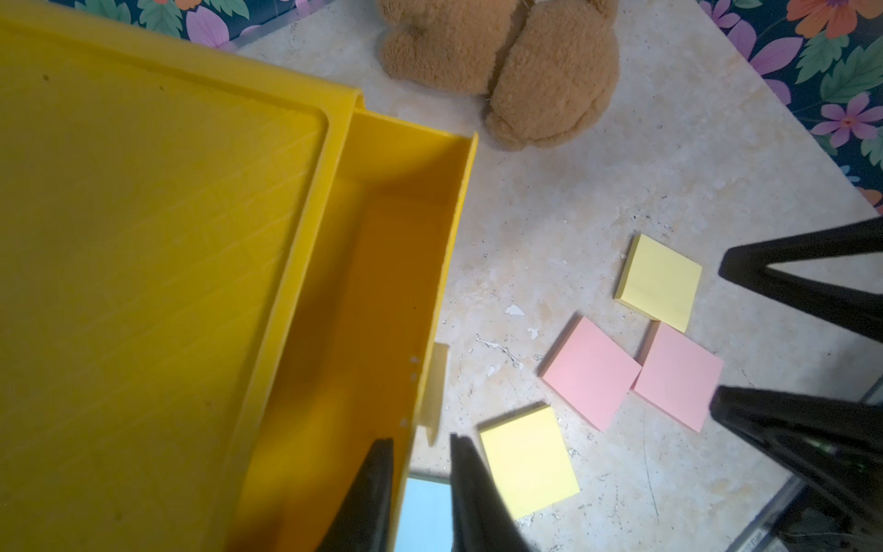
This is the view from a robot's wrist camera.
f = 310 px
Query: Tell me whether the jaws would still fall short of the brown teddy bear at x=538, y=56 once pushed 200 millimetres along their axis.
Result: yep
Query: how do i move the hand so it points straight at the light blue sticky note at x=427, y=518, left/right and up/down
(Unit: millimetres)
Result: 1 millimetre right, 221 millimetres down
Query: Would you say the pink sticky note at x=590, y=374 is less than 630 millimetres from the gripper's fingertips?
Result: yep
Query: how much do i slide the jaws over and up or down so they're lined up on the brown teddy bear
(Unit: millimetres)
Result: 96 millimetres right, 128 millimetres up
Query: Please report the distance between the lens and the light blue sticky note at x=427, y=518. (Unit: millimetres)
Result: 279 millimetres
